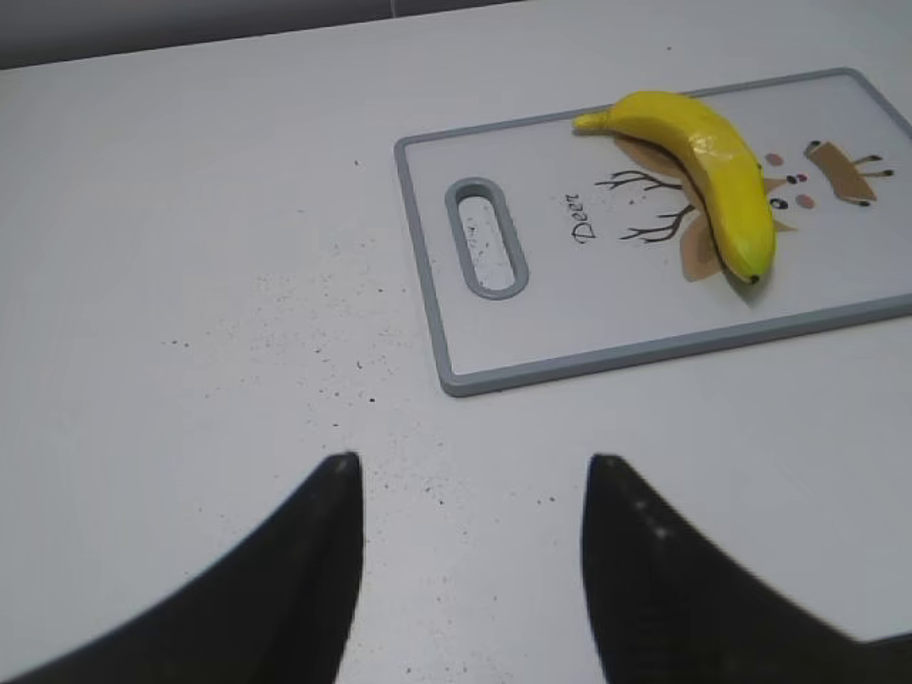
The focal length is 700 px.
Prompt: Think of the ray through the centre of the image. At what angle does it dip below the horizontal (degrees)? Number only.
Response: 54

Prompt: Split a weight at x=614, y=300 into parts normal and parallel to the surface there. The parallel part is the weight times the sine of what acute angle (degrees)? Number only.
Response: 1

